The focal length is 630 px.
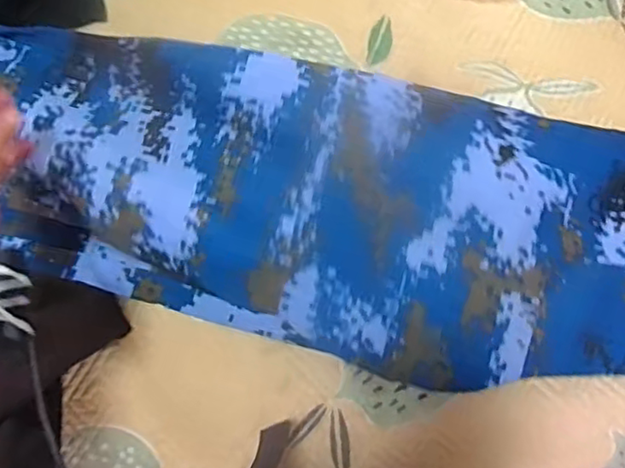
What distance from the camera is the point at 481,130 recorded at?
24.23 inches

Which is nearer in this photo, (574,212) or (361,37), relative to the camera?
(574,212)

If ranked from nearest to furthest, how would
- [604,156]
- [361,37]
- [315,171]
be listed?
[315,171] < [604,156] < [361,37]

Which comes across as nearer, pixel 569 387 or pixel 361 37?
pixel 569 387

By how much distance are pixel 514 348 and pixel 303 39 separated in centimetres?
42.0

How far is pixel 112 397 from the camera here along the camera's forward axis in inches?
26.06

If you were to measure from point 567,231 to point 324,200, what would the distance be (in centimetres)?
24.5

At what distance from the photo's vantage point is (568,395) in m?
0.638

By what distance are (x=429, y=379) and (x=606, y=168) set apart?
294 mm

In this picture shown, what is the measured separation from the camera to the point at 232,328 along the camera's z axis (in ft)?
2.186

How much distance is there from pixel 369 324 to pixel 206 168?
0.733ft

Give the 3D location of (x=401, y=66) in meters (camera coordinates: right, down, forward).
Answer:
(0.106, -0.197, 0.725)

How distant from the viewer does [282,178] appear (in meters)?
0.600

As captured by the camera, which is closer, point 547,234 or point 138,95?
point 547,234

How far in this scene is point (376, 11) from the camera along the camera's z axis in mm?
735

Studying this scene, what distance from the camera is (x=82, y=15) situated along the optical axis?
76.2 cm

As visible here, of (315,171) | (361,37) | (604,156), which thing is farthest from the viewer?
(361,37)

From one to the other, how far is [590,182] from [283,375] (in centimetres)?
37.2

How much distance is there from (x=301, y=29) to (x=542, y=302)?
413mm

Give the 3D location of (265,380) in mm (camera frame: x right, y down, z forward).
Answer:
(-46, 151, 654)

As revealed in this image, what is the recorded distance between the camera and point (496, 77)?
0.717 metres

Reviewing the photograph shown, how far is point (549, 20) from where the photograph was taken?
2.375 feet

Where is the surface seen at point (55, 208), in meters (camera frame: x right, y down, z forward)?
(-0.269, -0.028, 0.679)
